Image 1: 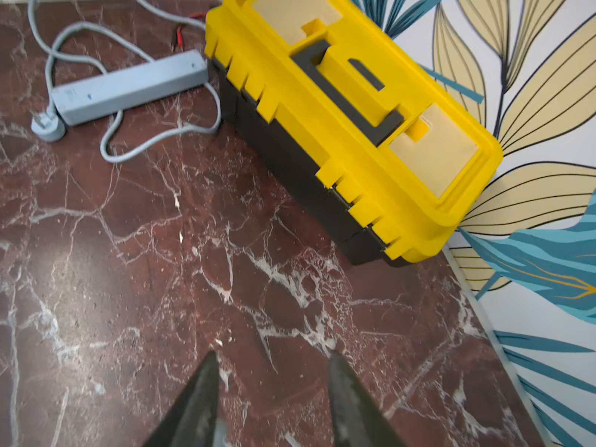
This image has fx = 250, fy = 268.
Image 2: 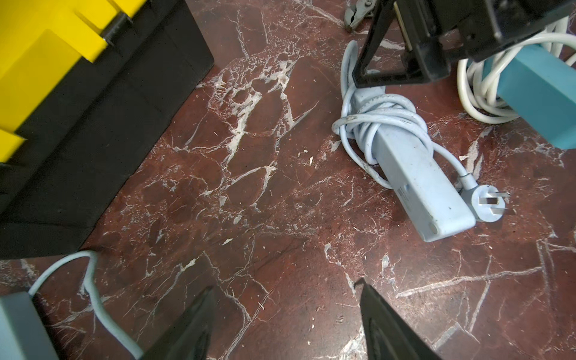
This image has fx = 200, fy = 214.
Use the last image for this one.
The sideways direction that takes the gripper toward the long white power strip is right.
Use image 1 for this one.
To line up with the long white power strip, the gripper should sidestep left.
